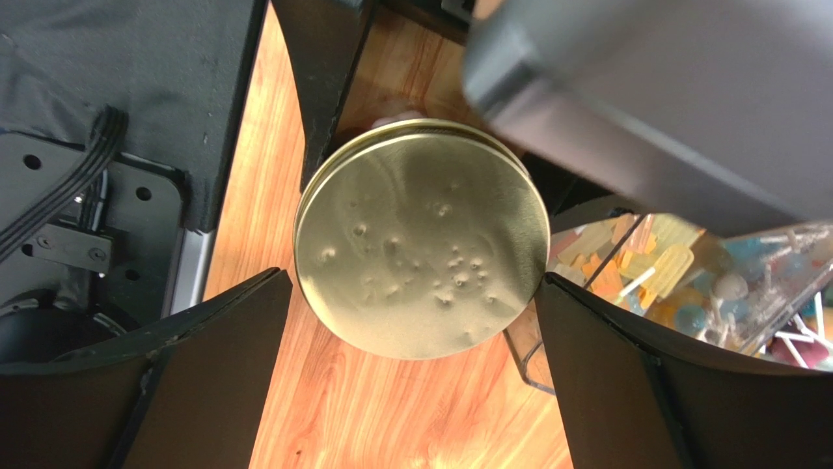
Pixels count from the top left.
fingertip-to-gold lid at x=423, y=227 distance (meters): 0.03
